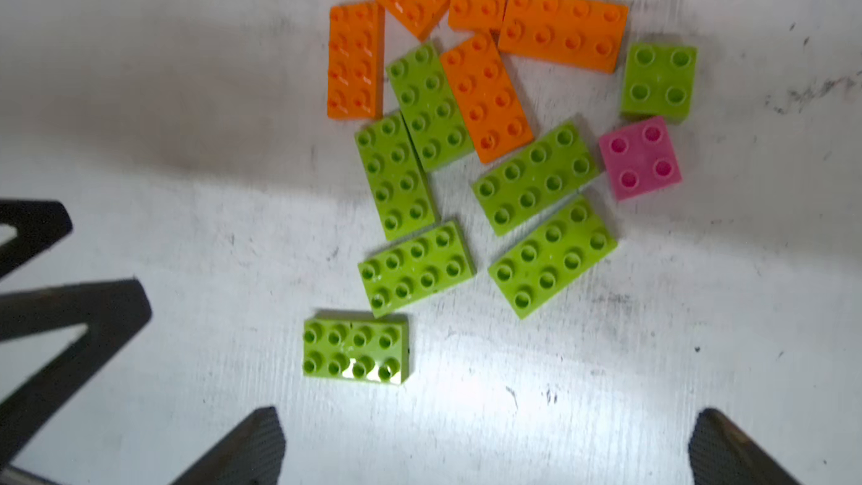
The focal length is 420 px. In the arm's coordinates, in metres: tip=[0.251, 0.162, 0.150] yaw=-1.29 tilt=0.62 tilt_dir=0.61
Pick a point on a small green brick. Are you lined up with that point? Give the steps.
Small green brick: at (660, 80)
Spot straight below the gripper: (538, 331)
Offset right in the image: about 0.064 m
Offset up in the image: about 0.122 m
Image right, in the arm's axes = (cos(yaw), sin(yaw)) = (cos(-1.29), sin(-1.29)) = (0.277, -0.961)
Image up, in the arm's axes = (-sin(yaw), cos(yaw)) = (0.961, 0.277)
Move = offset right * image right + offset up * image up = 0.064 * (0.277, -0.961) + 0.122 * (0.961, 0.277) = (0.135, -0.028) m
New position = tip + move = (0.251, 0.162) + (0.135, -0.028) = (0.386, 0.134) m
Distance to move = sqrt(0.135^2 + (-0.028)^2) = 0.138 m
Lined up (within 0.02 m)? 0.138 >= 0.02, so no
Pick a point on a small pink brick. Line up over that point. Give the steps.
Small pink brick: at (641, 156)
Spot straight below the gripper: (538, 331)
Offset right in the image: about 0.054 m
Offset up in the image: about 0.086 m
Image right, in the arm's axes = (cos(yaw), sin(yaw)) = (cos(-1.29), sin(-1.29)) = (0.277, -0.961)
Image up, in the arm's axes = (-sin(yaw), cos(yaw)) = (0.961, 0.277)
Move = offset right * image right + offset up * image up = 0.054 * (0.277, -0.961) + 0.086 * (0.961, 0.277) = (0.098, -0.028) m
New position = tip + move = (0.251, 0.162) + (0.098, -0.028) = (0.349, 0.134) m
Distance to move = sqrt(0.098^2 + (-0.028)^2) = 0.102 m
Lined up before the move (within 0.02 m)? 0.102 >= 0.02, so no
